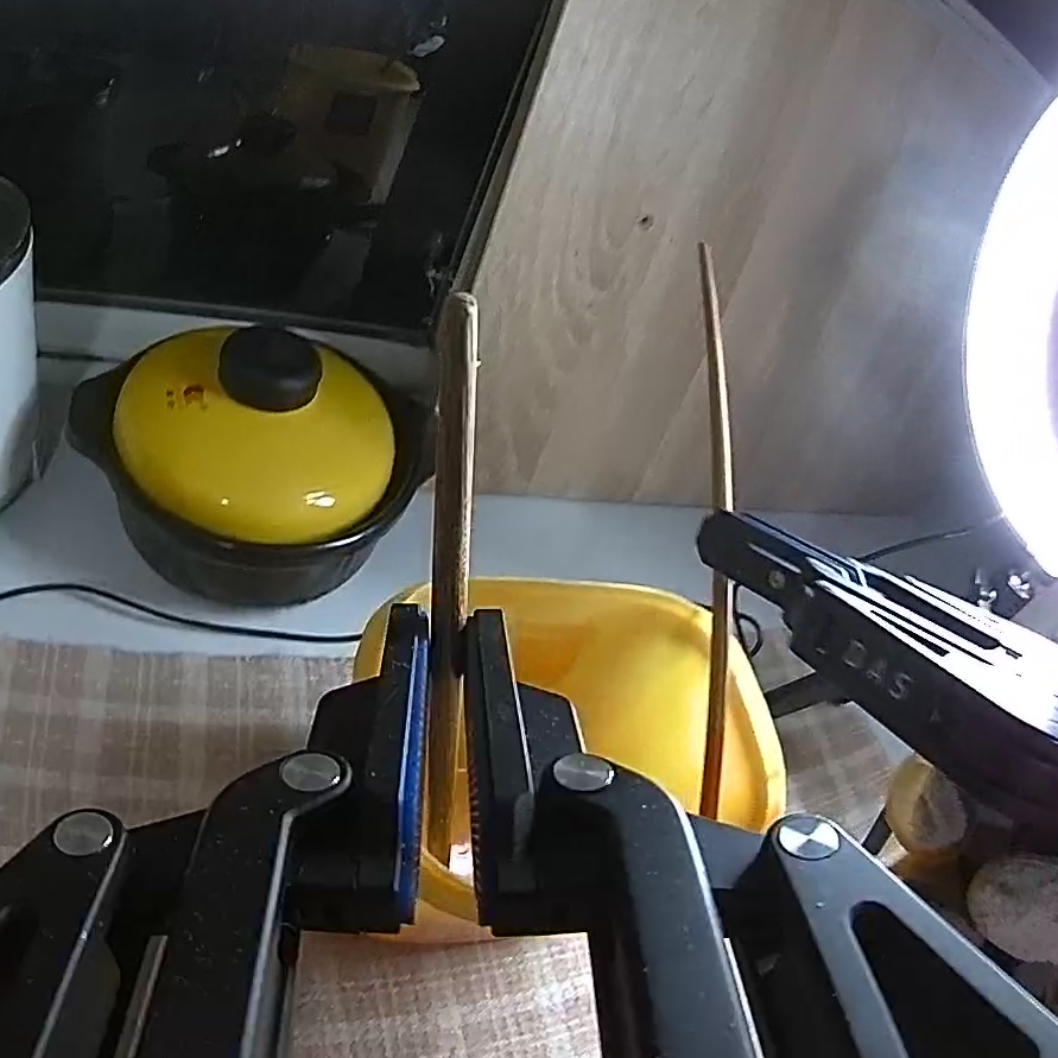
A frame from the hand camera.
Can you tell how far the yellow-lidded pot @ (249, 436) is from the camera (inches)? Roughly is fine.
13
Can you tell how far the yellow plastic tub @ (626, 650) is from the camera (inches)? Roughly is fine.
11
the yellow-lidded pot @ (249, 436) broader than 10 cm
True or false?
True
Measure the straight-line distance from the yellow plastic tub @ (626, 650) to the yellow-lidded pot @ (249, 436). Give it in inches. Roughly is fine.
7
